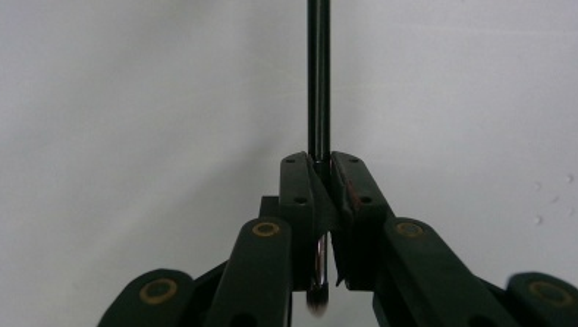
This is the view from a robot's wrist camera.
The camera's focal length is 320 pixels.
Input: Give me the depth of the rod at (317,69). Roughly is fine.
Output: 89 millimetres
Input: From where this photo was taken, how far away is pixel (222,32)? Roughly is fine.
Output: 131 millimetres
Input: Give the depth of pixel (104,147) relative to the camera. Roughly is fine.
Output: 131 millimetres
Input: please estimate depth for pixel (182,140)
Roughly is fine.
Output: 132 millimetres
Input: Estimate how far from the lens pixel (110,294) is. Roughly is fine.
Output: 135 millimetres
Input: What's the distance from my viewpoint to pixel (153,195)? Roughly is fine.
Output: 133 millimetres
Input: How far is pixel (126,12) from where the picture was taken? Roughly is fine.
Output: 129 millimetres
